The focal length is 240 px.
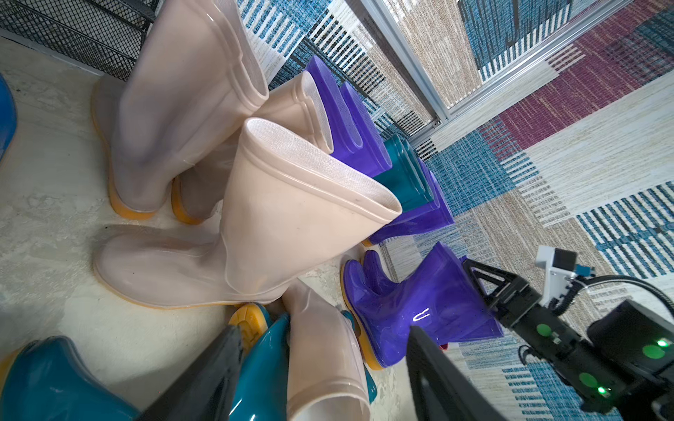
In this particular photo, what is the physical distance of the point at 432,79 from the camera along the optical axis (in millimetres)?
676

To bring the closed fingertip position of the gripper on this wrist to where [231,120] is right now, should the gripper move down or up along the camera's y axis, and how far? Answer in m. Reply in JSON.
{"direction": "up", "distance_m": 0.126}

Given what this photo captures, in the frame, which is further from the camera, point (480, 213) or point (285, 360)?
point (480, 213)

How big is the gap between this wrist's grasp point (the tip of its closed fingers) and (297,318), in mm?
266

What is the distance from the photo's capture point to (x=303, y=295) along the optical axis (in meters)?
0.382

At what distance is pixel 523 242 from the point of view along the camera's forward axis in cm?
66.6

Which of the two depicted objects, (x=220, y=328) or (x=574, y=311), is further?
(x=574, y=311)

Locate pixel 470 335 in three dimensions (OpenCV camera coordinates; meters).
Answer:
(0.251, 0.213, 0.408)

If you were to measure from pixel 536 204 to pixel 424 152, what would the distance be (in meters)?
0.369

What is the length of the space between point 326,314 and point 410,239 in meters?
0.619

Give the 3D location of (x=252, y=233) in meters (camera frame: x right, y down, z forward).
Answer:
(-0.070, 0.026, 0.224)

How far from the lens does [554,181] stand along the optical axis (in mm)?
640

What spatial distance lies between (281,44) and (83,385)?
0.545 meters

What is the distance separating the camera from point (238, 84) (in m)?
0.209

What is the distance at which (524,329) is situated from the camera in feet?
1.157

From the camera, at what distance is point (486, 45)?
620 mm

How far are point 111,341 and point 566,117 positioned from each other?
3.404 ft

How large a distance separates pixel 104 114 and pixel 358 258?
63.4 centimetres

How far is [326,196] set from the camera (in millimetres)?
197

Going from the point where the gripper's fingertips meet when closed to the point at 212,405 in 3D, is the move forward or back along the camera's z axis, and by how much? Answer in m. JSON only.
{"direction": "back", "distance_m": 0.019}

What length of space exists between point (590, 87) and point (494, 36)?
0.937 ft

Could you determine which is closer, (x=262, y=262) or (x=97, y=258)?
(x=262, y=262)

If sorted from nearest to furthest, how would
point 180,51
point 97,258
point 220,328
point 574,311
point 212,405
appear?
point 212,405 < point 180,51 < point 97,258 < point 220,328 < point 574,311

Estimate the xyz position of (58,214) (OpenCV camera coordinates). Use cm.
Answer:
(-31.8, 1.1, 27.9)

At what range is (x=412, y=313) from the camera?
46.4cm

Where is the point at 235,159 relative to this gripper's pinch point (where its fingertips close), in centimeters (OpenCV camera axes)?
(-7.5, -8.6, 10.1)

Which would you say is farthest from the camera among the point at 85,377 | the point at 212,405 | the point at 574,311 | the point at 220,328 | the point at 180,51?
the point at 574,311
